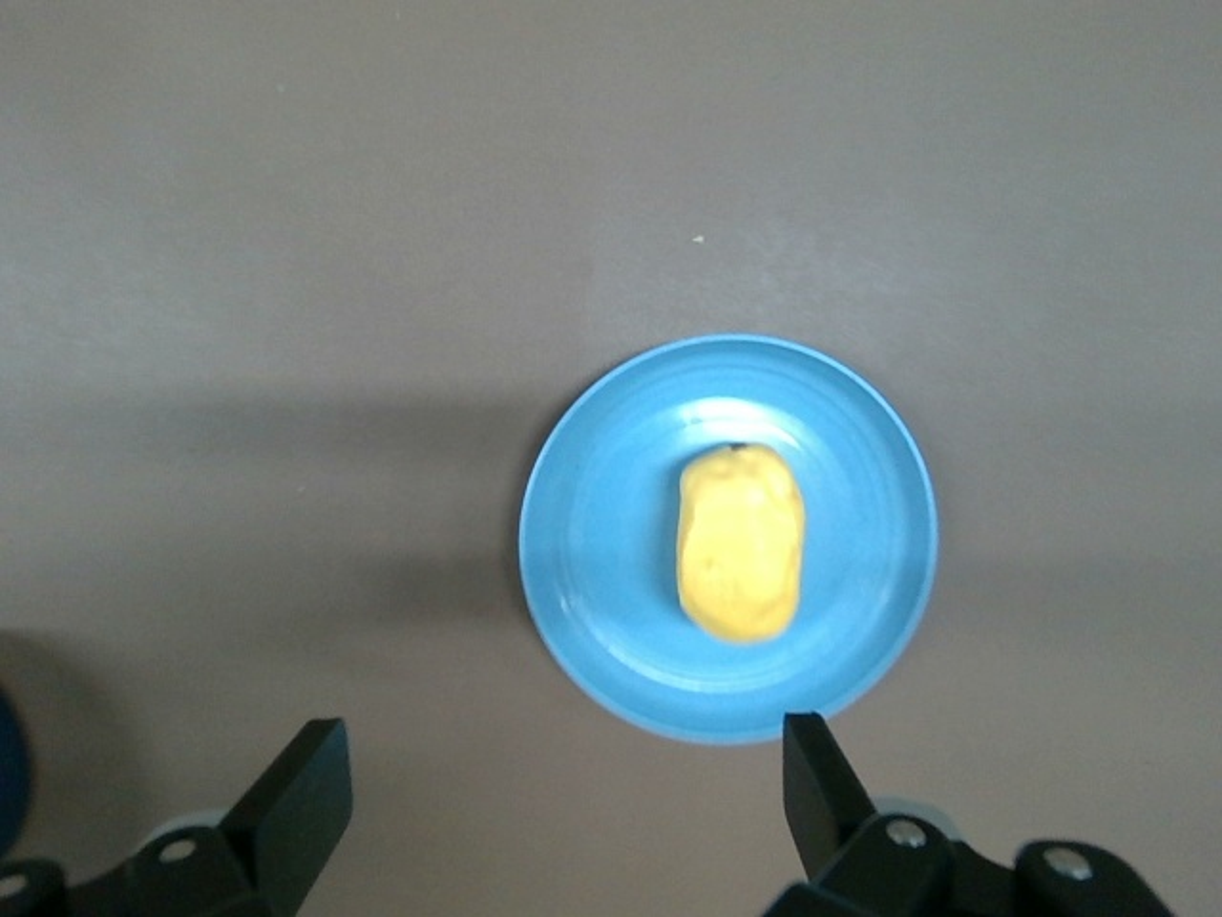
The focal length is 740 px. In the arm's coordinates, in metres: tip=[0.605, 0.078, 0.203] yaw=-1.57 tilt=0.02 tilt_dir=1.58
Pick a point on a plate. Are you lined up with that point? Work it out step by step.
Plate: at (600, 505)
Where the gripper would land: (598, 536)
Gap right in the picture ≈ 0.002 m
Gap up in the picture ≈ 0.016 m
Picture right, in the arm's axes = (cos(yaw), sin(yaw)) = (cos(-1.57), sin(-1.57)) = (0.001, -1.000)
Picture up, in the arm's axes = (-sin(yaw), cos(yaw)) = (1.000, 0.001)
Move = gap right * picture right + gap up * picture up = 0.002 * (0.001, -1.000) + 0.016 * (1.000, 0.001) = (0.016, -0.002) m
Target = tip + move = (0.605, 0.078) + (0.016, -0.002) = (0.621, 0.076) m
Length of the move = sqrt(0.016^2 + (-0.002)^2) = 0.016 m
Lined up (within 0.02 m)? 0.016 < 0.02, so yes
